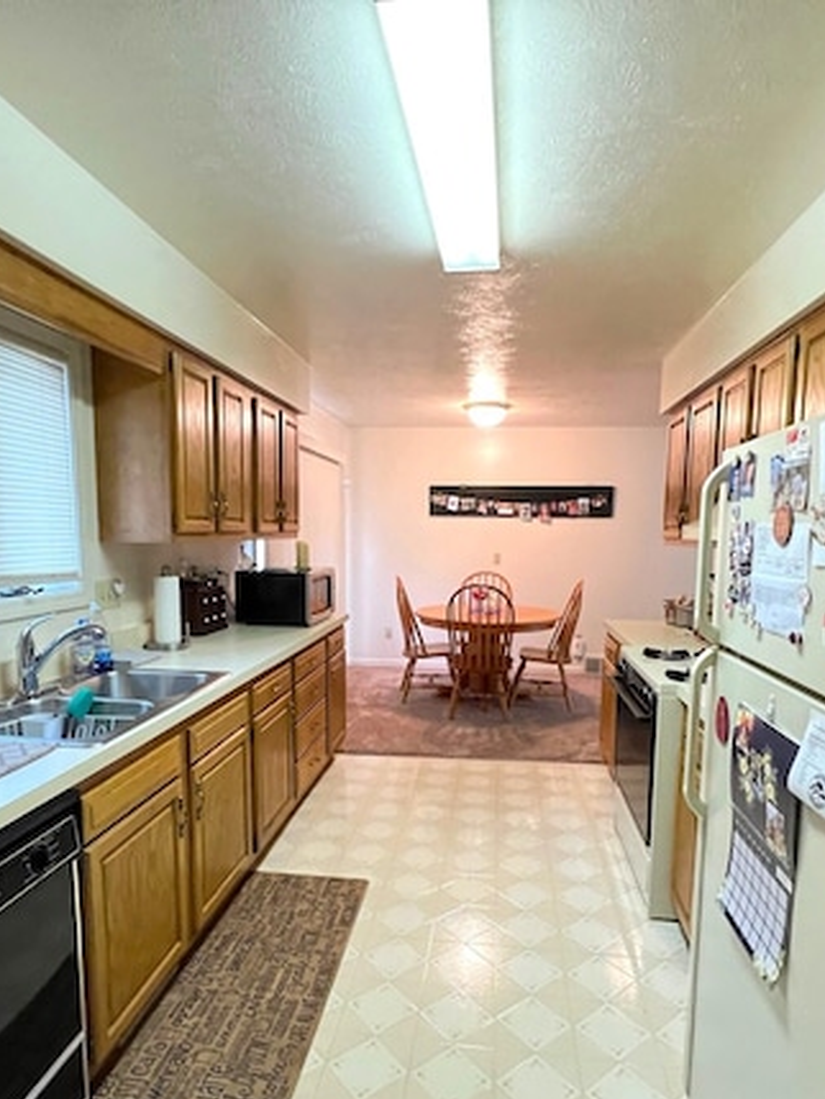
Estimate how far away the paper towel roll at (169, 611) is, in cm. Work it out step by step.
Edge pixels: (167, 574), (167, 648)
True size ≈ 33.1 cm
Apparent size = 648 - 574 = 74 px
Focal length ≈ 680 px
Distance = focal length · true size / apparent size = 680 · 33.1 / 74 = 304.2 cm
